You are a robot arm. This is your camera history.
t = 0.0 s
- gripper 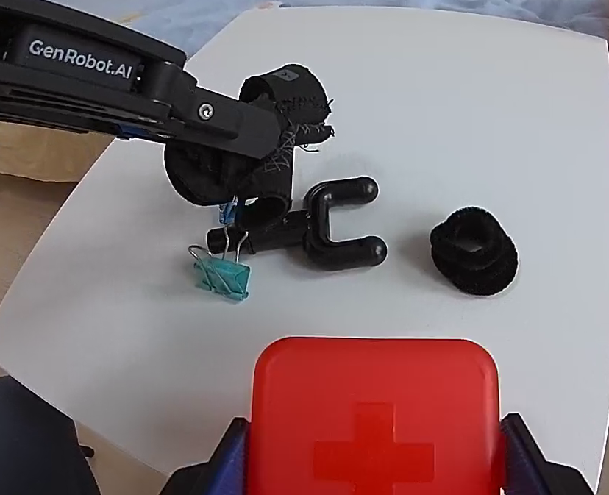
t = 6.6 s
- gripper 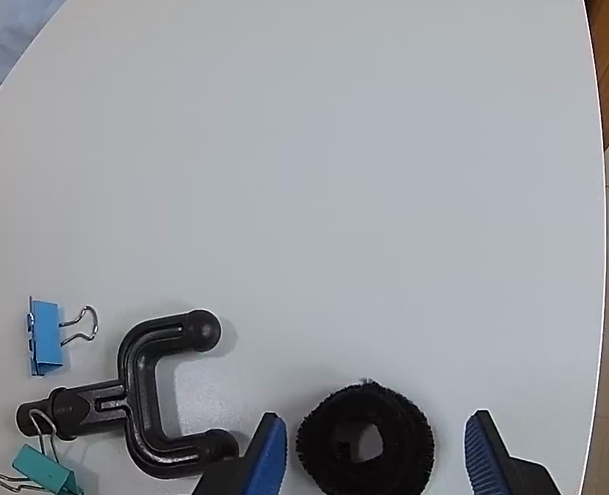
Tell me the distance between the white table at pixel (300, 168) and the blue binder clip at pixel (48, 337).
about 11.3 cm
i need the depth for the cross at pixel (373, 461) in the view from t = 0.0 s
about 9.3 cm
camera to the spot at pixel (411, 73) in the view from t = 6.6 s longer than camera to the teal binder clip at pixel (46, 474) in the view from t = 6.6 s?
yes
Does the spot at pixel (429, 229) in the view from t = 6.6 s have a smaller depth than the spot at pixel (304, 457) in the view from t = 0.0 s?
no
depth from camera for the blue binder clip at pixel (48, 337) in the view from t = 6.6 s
about 14.8 cm
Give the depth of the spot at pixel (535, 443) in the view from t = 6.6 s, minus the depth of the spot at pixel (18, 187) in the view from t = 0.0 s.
-118.9 cm
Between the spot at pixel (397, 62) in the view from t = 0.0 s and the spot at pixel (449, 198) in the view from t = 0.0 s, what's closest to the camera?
the spot at pixel (449, 198) in the view from t = 0.0 s
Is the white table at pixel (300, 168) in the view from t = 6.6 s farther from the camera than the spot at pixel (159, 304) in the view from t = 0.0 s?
no
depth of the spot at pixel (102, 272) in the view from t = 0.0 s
about 24.2 cm
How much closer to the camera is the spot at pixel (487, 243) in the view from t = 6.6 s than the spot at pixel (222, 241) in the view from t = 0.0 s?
7.1 cm
